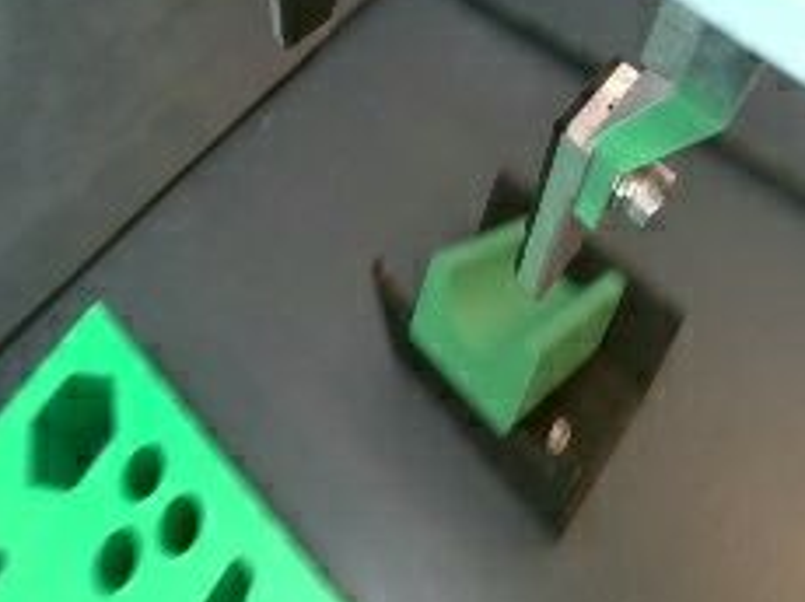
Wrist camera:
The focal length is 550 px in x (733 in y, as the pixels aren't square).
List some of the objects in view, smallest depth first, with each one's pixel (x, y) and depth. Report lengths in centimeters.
- green U-shaped block: [481, 330], 25.3 cm
- black base plate: [554, 453], 28.6 cm
- metal bolt: [558, 435], 28.7 cm

